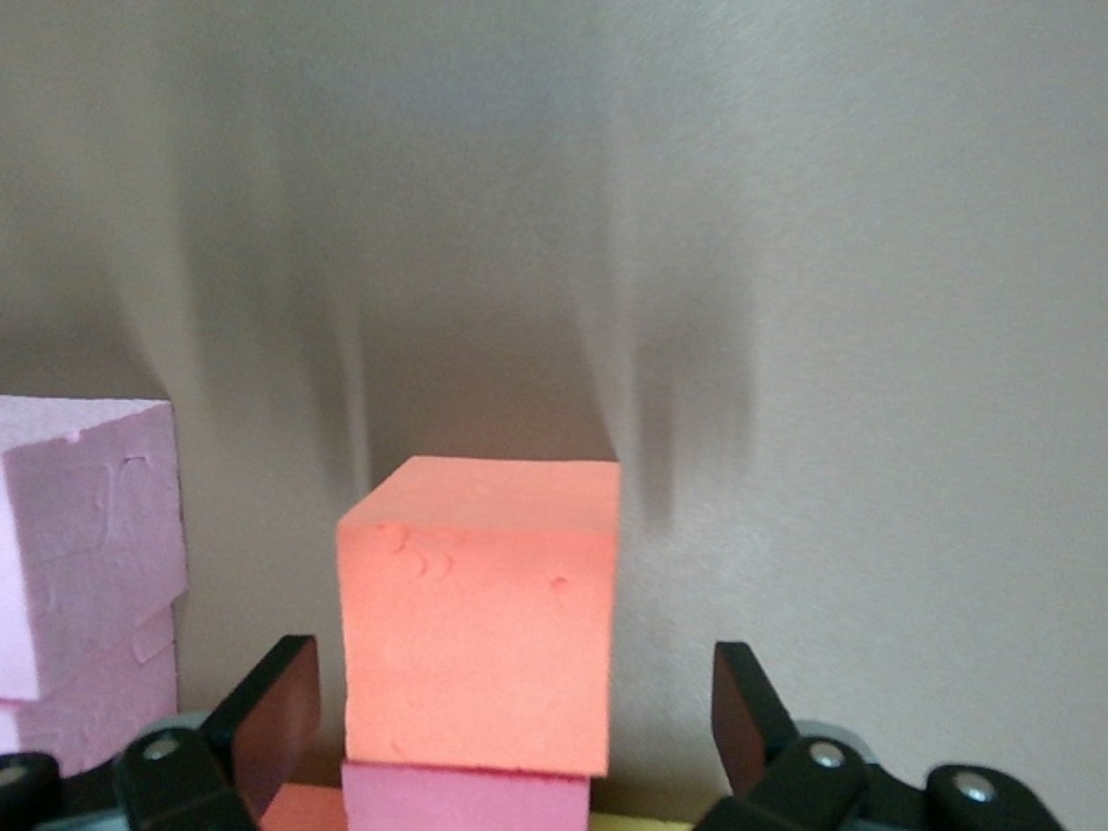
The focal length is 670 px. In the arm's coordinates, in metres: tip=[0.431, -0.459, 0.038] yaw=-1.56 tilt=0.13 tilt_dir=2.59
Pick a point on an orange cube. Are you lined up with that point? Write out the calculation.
Orange cube: pixel (480, 610)
Going straight down, the gripper lands at: (517, 676)
Error right in the image ≈ -0.006 m
Error up in the image ≈ 0.025 m
Image right, in the arm's axes = (cos(yaw), sin(yaw)) = (cos(-1.56), sin(-1.56)) = (0.011, -1.000)
Image up, in the arm's axes = (-sin(yaw), cos(yaw)) = (1.000, 0.011)
Move = error right × image right + error up × image up = -0.006 × (0.011, -1.000) + 0.025 × (1.000, 0.011) = (0.025, 0.006) m
Target = tip + move = (0.431, -0.459) + (0.025, 0.006) = (0.456, -0.453) m
Length of the move = √(0.025² + 0.006²) = 0.026 m
Lined up (within 0.02 m)? 0.026 ≥ 0.02, so no
